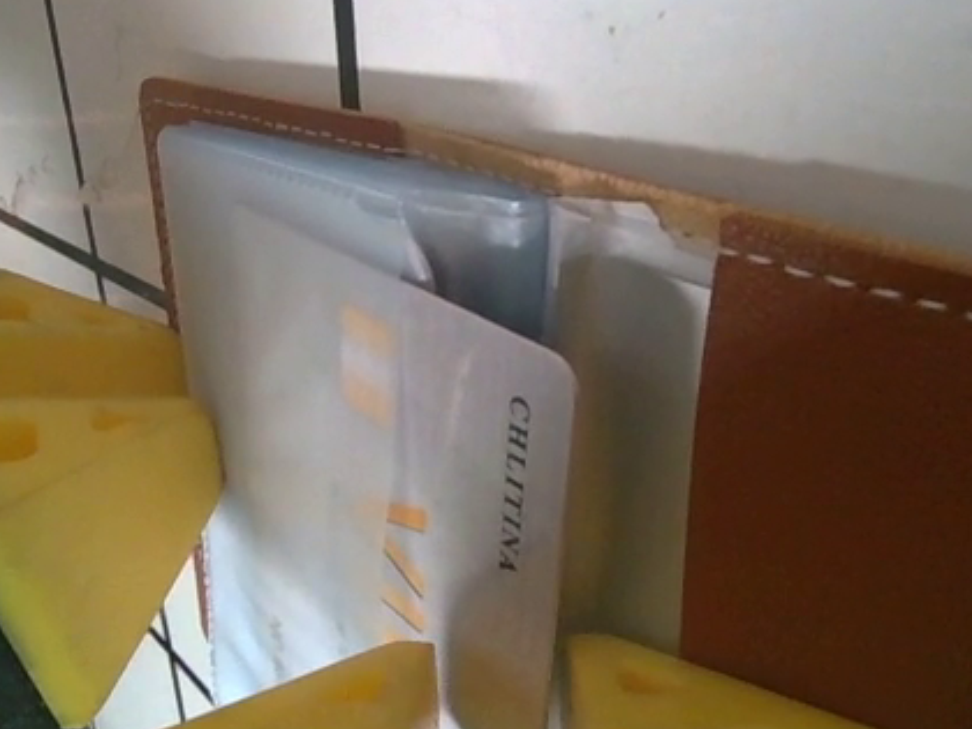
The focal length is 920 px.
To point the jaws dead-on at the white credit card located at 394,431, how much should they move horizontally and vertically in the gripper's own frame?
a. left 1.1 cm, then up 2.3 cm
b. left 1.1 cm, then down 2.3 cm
a. left 1.1 cm, then up 2.3 cm
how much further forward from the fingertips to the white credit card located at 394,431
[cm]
1.2 cm.
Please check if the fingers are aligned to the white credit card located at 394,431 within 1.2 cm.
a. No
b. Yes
a. No
